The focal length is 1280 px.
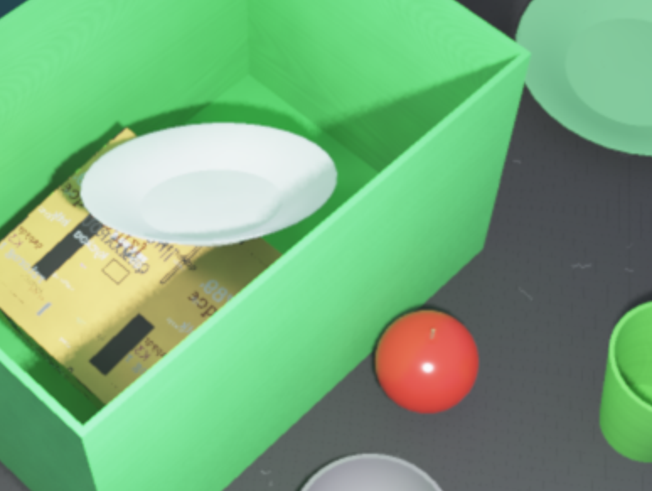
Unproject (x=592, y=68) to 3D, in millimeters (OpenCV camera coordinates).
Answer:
(230, -152, 1121)

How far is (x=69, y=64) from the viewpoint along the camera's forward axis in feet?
2.983

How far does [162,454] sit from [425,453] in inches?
8.82

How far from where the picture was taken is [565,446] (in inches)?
36.19

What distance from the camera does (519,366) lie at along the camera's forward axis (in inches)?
37.61

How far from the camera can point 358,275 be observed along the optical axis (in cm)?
83.8

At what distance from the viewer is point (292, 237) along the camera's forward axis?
101.1 centimetres

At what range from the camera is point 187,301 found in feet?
2.914

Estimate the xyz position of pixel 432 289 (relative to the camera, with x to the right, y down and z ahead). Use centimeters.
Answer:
(8.1, 3.3, 97.9)

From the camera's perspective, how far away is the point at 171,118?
3.451 ft

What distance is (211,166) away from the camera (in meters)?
0.939
